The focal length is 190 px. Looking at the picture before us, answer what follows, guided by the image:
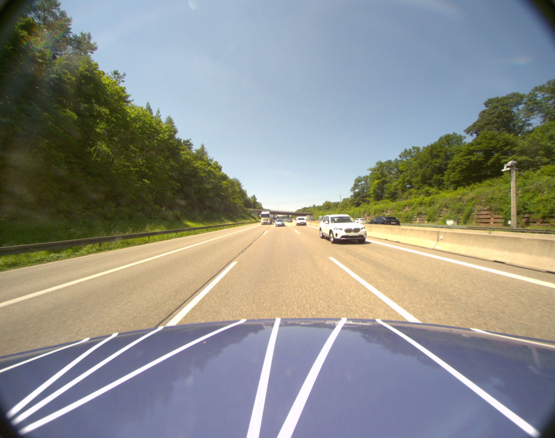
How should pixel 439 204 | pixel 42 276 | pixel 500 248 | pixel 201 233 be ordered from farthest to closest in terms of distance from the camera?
pixel 439 204, pixel 201 233, pixel 42 276, pixel 500 248

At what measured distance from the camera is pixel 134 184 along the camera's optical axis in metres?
24.4

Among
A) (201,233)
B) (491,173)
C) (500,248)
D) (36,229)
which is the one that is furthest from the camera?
(491,173)

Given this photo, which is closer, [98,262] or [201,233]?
[98,262]

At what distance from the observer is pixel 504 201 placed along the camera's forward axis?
84.6 feet

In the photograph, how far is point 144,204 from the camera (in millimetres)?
25869

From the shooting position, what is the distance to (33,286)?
207 inches

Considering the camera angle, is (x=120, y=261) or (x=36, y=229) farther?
(x=36, y=229)

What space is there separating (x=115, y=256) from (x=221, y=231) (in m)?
17.4

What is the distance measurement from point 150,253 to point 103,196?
1522 centimetres

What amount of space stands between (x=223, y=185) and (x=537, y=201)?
6316 centimetres

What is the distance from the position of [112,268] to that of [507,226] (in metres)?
39.9

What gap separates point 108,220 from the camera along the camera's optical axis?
16.5 metres

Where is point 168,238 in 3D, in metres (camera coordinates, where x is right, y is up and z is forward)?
(-9.42, -1.49, 16.61)

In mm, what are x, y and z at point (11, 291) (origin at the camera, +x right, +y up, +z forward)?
(-6787, -1783, 4950)

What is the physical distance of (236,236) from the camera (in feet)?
61.1

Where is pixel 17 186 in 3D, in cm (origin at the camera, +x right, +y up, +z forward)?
(-1710, 225, 1278)

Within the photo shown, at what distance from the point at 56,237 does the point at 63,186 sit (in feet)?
25.8

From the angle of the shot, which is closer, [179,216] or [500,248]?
[500,248]

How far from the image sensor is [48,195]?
1412 centimetres

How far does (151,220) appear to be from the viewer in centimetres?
2095

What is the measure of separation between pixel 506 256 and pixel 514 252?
0.23 meters

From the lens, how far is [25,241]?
9489mm
